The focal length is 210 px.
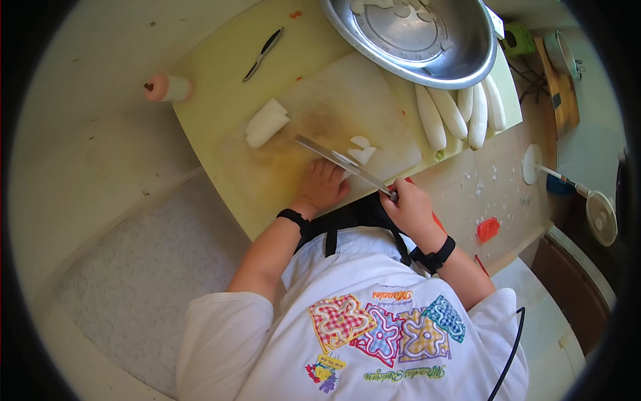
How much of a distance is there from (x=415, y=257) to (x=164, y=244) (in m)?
0.780

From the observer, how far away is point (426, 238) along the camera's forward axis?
0.337 meters

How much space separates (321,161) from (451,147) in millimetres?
338

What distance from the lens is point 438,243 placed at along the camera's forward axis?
32.5cm

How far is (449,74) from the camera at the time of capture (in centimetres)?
33.3

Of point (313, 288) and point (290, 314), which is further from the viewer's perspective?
point (313, 288)

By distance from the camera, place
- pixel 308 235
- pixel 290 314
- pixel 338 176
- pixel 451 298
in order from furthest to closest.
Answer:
pixel 308 235 → pixel 338 176 → pixel 451 298 → pixel 290 314

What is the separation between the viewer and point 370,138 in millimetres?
442

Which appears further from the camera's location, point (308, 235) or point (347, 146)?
point (308, 235)

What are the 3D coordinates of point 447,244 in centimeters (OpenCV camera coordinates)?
(23.8, 8.2, 32.3)

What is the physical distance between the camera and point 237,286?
0.920 feet

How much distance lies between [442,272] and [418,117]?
0.348 m

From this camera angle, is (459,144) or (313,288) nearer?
(313,288)

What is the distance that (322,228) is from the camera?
0.511 m

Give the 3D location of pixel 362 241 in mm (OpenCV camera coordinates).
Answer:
(90, 85, 418)

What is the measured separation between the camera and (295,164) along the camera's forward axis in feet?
1.528

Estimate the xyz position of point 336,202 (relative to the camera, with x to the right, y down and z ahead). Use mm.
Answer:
(39, 4, 468)

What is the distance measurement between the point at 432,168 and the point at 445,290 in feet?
3.815

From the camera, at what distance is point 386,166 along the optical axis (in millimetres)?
466

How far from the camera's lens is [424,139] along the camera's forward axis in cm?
44.2

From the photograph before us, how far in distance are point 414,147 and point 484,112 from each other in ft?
0.799

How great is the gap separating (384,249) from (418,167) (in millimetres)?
232

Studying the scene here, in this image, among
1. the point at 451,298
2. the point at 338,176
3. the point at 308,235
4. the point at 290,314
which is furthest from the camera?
the point at 308,235
